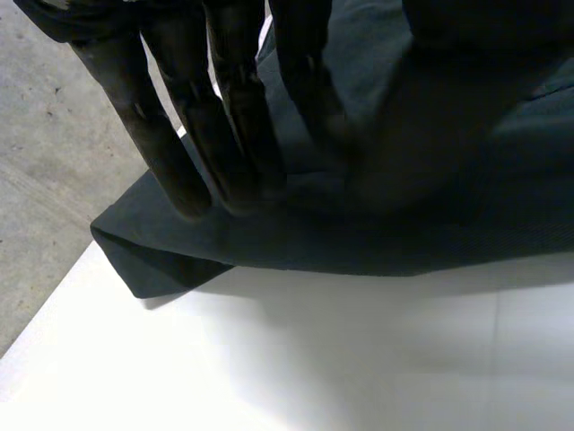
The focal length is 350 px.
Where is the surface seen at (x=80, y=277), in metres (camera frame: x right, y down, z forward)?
(-0.251, 0.071, 0.422)

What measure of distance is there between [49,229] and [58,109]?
177 mm

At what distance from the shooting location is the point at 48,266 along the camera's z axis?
18.93 inches

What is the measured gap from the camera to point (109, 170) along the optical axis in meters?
0.552

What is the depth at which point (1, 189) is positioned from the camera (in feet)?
1.488

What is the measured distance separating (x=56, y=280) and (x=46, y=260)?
3.0 cm

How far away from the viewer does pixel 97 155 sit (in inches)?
21.28

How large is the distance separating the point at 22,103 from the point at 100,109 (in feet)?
0.327

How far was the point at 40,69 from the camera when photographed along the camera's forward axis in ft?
1.640

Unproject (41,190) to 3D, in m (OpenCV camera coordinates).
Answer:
(-0.342, -0.039, 0.485)

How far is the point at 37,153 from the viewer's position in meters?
0.486

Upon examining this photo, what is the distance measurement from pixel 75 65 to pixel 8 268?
1.022ft

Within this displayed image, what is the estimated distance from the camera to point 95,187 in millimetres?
535

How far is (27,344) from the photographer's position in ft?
1.286

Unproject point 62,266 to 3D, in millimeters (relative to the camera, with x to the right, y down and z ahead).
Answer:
(-318, 67, 492)

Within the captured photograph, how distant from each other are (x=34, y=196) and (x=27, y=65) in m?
0.186

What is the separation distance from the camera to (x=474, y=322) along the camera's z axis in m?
0.132

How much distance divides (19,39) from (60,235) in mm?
278
